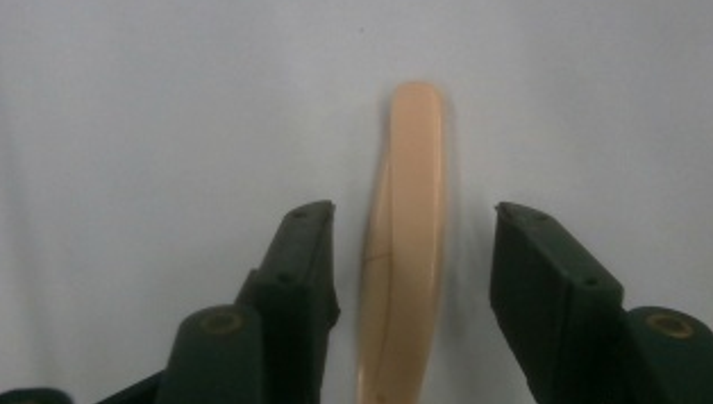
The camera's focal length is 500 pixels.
From the camera's viewpoint, is the surface at 586,355 closer in than the slim peach-coloured stick seen at 405,264?
yep
Tell me the distance from the camera to the surface at 416,35. Answer in metres. Round it.
0.12 m
I want to know how far the surface at 228,205 is from the slim peach-coloured stick seen at 405,264. Answer in metres. Round it.
0.04 m
